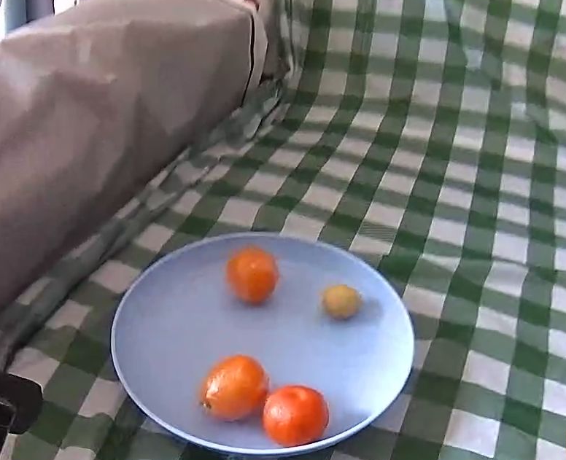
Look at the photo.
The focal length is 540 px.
Euclidean the oranges at (235, 386)–the blue plate at (173, 319) (metres): 0.089
depth reading for pixel (431, 297) (metres): 0.409
camera depth of pixel (523, 57) (metres): 0.598
closer to camera (pixel (103, 184) vs the blue plate at (173, 319)): blue plate at (173, 319)
pixel (523, 57) to the tan fruit at (342, 301) straight line (metres): 0.428
greater camera distance (the oranges at (235, 386), the tan fruit at (342, 301)): tan fruit
distance camera to pixel (14, 369) (metres): 0.318
